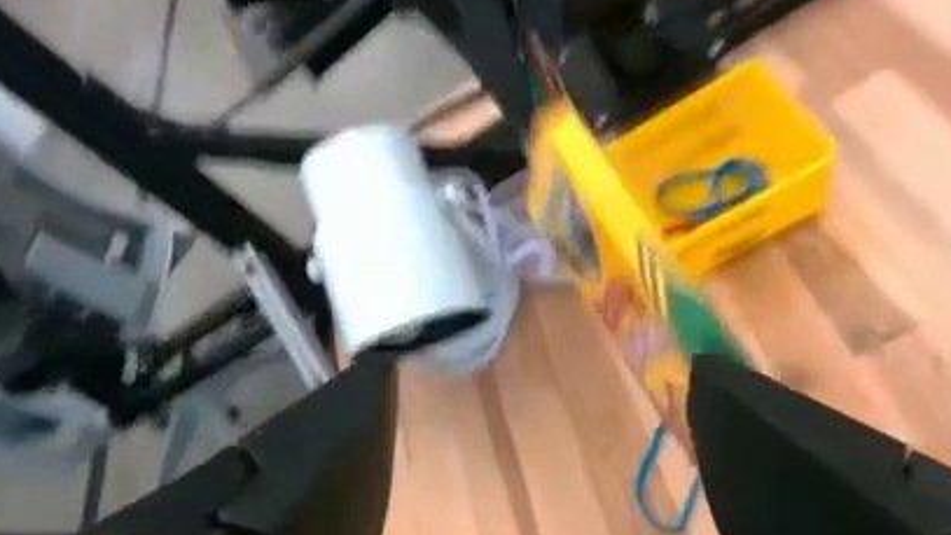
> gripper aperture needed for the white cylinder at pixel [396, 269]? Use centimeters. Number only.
9.6
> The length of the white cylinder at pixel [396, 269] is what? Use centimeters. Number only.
16.6
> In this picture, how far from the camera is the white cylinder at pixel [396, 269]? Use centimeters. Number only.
50.6
